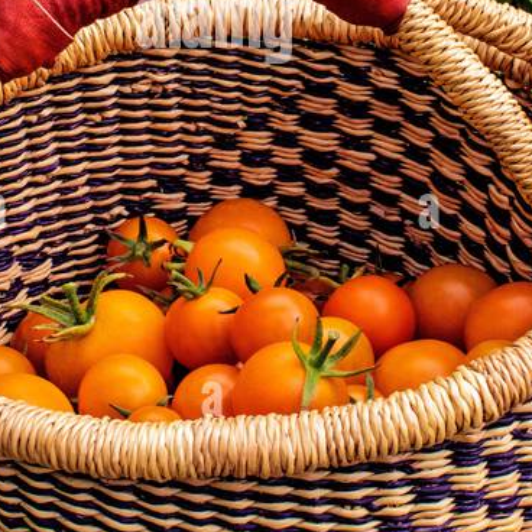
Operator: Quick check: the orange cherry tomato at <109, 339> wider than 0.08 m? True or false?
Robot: False
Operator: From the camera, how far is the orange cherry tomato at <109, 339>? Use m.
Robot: Approx. 0.92 m
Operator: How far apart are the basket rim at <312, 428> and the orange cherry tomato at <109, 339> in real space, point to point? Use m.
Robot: Approx. 0.17 m
